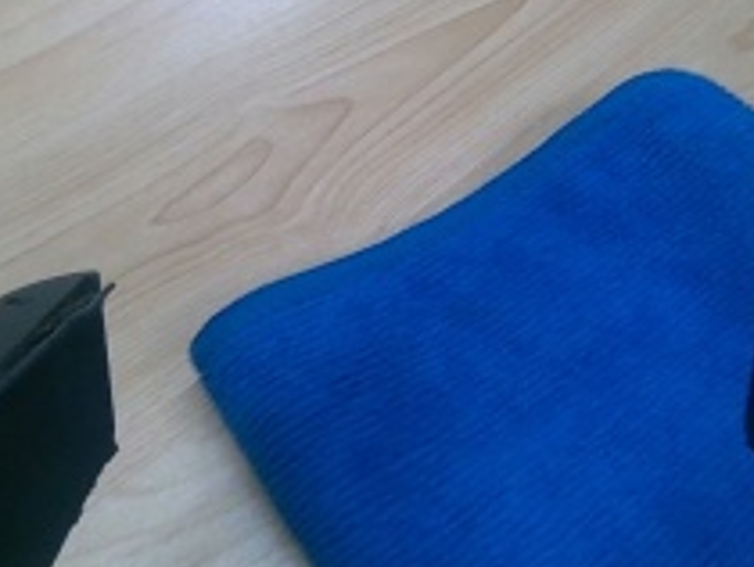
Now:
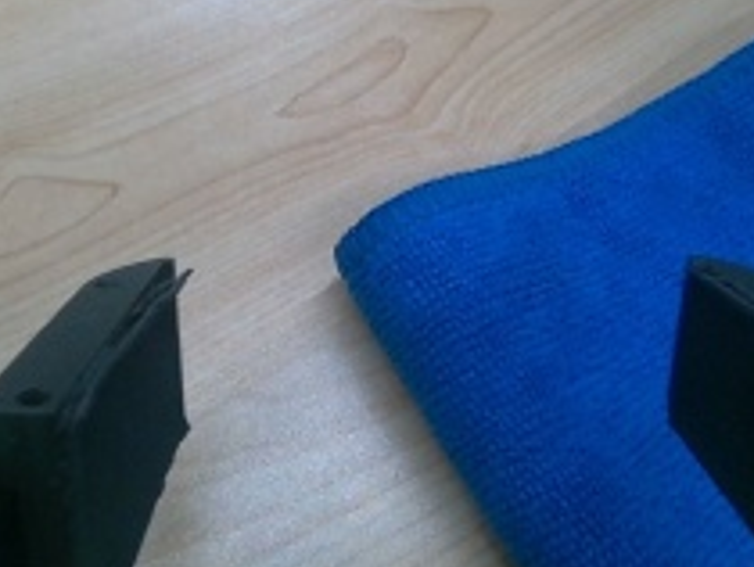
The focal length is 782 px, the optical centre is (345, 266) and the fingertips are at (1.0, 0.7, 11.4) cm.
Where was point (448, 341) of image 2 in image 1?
[278, 433]
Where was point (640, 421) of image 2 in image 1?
[470, 487]
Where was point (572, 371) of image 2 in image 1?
[397, 448]
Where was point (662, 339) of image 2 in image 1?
[498, 404]
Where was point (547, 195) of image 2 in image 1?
[384, 282]
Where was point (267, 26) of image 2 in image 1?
[142, 139]
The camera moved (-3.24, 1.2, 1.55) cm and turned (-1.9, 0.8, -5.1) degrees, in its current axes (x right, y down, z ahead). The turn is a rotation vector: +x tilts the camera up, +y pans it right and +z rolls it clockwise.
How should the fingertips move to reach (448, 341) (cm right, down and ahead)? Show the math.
Match in image 1: (278, 433)
Lens distortion: small
Corrected for the turn = (278, 433) rotated by (1.9, -0.8, 5.1) degrees = (254, 399)
Disparity in x = 254 − 448 = -194 px
Pixels from centre = 254 − 345 = -91 px
Depth = (focal length × move right − pixels from centre × move ahead) ÷ disparity = (782 × (-3.24) − (-91) × 1.55) ÷ (-194) = (-2533.68 − (-141.05)) ÷ (-194) = -2392.63 ÷ (-194) = 12.3 cm
Right of the camera = (x − centre x) × depth ÷ focal length = (448 − 345) × 12.3 ÷ 782 = 1.6 cm
Down from the camera = (y − centre y) × depth ÷ focal length = (341 − 266) × 12.3 ÷ 782 = 1.2 cm
Offset = (right, down, depth) − fingertips = (1.6, 1.2, 12.3) − (1.0, 0.7, 11.4) = (0.6, 0.5, 0.9) cm
Would the fingertips close on that exact spot? maybe
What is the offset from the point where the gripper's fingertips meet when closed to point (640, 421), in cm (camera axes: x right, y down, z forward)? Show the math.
Match in image 1: (470, 487)
Lens distortion: small
Corrected for the turn = (470, 487) rotated by (1.9, -0.8, 5.1) degrees = (439, 468)
Disparity in x = 439 − 640 = -201 px
Pixels from centre = 439 − 345 = 94 px
Depth = (focal length × move right − pixels from centre × move ahead) ÷ disparity = (782 × (-3.24) − 94 × 1.55) ÷ (-201) = (-2533.68 − 145.7) ÷ (-201) = -2679.38 ÷ (-201) = 13.3 cm
Right of the camera = (x − centre x) × depth ÷ focal length = (640 − 345) × 13.3 ÷ 782 = 5.0 cm
Down from the camera = (y − centre y) × depth ÷ focal length = (421 − 266) × 13.3 ÷ 782 = 2.6 cm
Offset = (right, down, depth) − fingertips = (5.0, 2.6, 13.3) − (1.0, 0.7, 11.4) = (4.0, 1.9, 1.9) cm
Would the fingertips close on that exact spot? no
